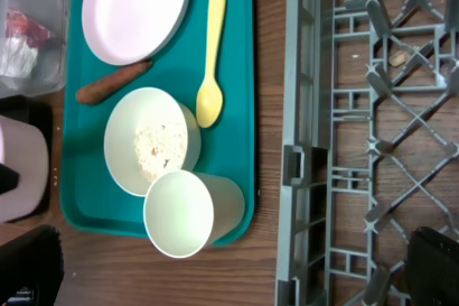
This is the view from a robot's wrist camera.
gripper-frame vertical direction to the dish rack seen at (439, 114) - Down.
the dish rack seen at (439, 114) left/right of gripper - Right.
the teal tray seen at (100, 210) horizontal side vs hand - Left.
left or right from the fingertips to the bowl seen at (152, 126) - Left.
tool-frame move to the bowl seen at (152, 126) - Left: 9.8 cm, then down: 12.3 cm, then forward: 31.5 cm.
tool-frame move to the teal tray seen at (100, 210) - Left: 18.0 cm, then down: 24.8 cm, then forward: 31.3 cm.
